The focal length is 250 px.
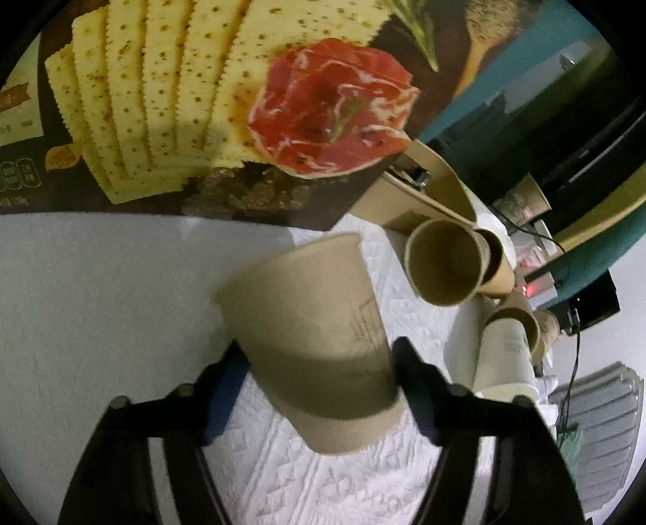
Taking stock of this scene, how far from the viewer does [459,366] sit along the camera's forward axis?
0.210 metres

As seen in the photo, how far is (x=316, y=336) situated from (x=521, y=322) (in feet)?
0.853

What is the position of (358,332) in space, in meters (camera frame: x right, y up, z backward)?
(0.014, -0.021, -0.088)

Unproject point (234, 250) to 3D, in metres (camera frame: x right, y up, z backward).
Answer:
(-0.055, 0.016, -0.152)

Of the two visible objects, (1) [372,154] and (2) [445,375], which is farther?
(2) [445,375]

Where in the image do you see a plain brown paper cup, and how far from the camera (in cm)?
(311,323), 8.3 cm

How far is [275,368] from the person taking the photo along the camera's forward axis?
0.291 ft

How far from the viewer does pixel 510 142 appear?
25.35 inches

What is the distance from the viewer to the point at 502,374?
16.0 cm

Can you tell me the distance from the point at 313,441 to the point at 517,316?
9.93 inches

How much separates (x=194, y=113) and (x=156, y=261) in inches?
3.35

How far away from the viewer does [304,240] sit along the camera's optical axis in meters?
0.183

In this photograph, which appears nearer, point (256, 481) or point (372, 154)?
point (256, 481)

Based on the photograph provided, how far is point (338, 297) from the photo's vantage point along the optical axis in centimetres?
8.5

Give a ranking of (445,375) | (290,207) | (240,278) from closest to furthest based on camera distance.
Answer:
1. (240,278)
2. (290,207)
3. (445,375)

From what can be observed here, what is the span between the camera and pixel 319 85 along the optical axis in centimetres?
8.6

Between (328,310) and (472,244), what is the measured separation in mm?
168

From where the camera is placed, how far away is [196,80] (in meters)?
0.069
